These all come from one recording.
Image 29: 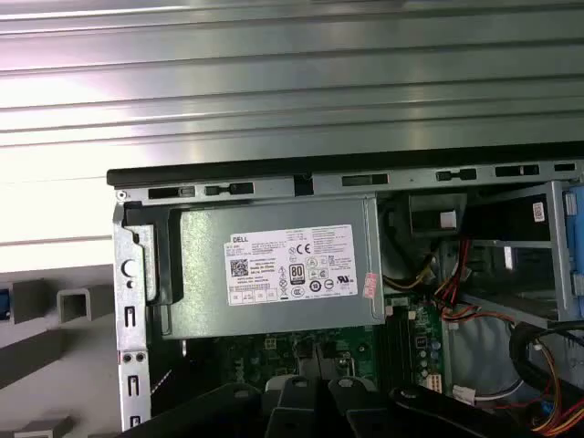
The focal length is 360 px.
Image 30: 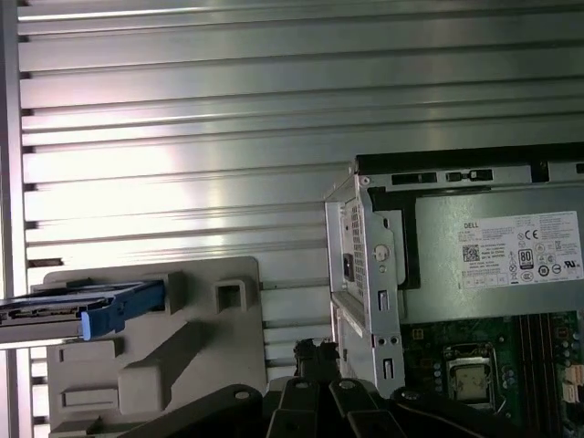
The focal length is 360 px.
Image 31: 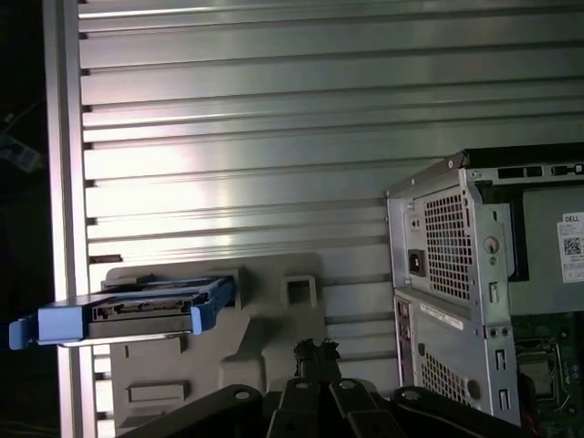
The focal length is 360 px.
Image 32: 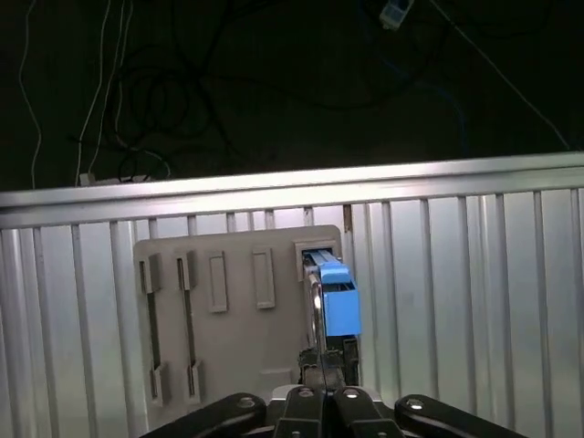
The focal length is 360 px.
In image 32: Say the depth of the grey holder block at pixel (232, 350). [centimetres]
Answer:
It's 36.3 centimeters away.
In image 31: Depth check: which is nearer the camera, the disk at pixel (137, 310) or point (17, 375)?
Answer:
The disk at pixel (137, 310) is nearer the lens.
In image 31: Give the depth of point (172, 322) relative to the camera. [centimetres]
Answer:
The camera is 21.6 centimeters from point (172, 322).
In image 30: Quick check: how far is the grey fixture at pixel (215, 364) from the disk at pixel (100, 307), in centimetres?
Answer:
Roughly 16.7 centimeters.
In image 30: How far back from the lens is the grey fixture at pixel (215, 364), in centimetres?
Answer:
Roughly 36.2 centimeters.
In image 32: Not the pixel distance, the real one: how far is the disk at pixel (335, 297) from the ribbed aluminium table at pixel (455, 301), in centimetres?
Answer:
It's about 22.0 centimeters.
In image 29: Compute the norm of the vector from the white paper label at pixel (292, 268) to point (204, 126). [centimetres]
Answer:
Around 22.5 centimeters.
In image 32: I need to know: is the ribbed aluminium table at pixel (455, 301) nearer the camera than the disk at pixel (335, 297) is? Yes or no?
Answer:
No.
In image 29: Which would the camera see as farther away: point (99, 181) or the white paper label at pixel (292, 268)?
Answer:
The farther one is point (99, 181).
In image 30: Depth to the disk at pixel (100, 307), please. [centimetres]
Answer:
Maybe 22.7 centimeters.
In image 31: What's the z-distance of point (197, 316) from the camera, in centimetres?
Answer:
I'd say 20.7 centimeters.
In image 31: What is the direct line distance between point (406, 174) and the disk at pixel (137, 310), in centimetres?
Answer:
~28.8 centimeters
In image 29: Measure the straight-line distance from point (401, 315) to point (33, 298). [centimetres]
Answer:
Close to 35.7 centimeters.
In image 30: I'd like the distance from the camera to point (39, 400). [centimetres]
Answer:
Looks like 36.2 centimeters.
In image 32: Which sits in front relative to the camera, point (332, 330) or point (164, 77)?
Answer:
Point (332, 330) is closer.
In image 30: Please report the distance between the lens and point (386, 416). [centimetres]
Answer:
Roughly 9.3 centimeters from the viewpoint.
